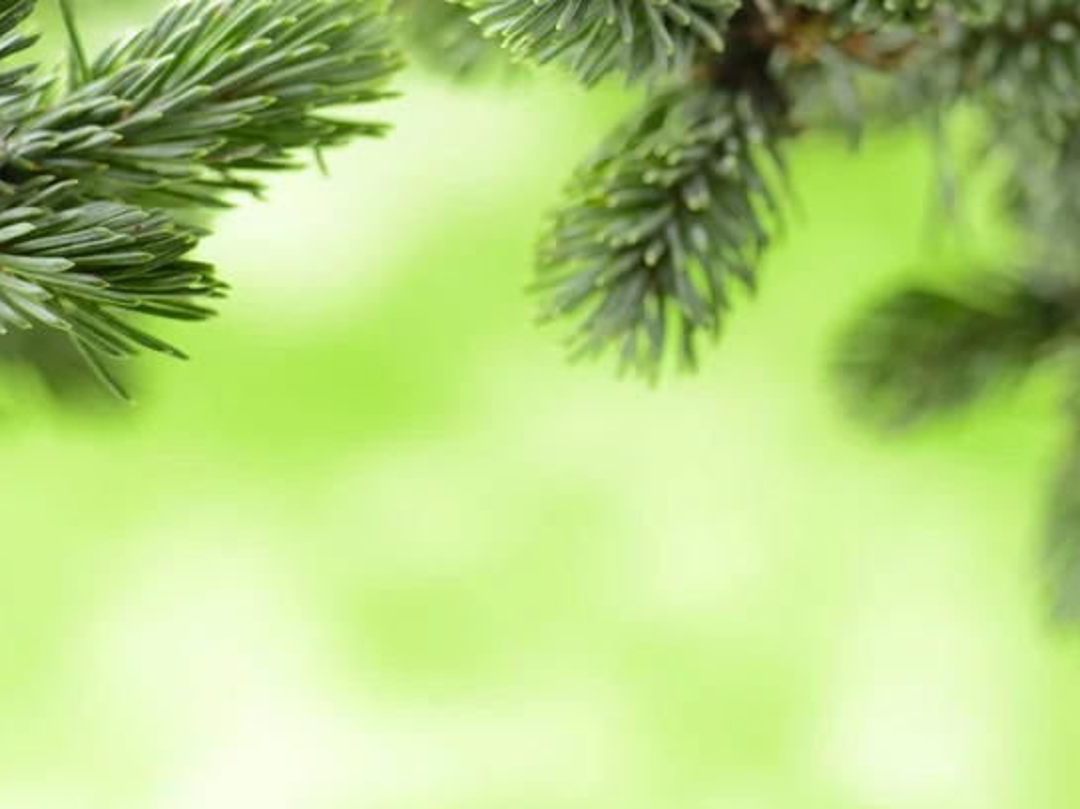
Identify the one closer to the camera: point (124, 269) or point (969, 385).
Answer: Point (124, 269).
What distance separates the pine branch at (214, 92) from the camera?
Answer: 28.2 centimetres.
What's the z-distance of point (606, 244) from the camera?
Answer: 30.0 centimetres.
Between the pine branch at (214, 92) and point (606, 244), what's the distance?
Answer: 6.0 centimetres.
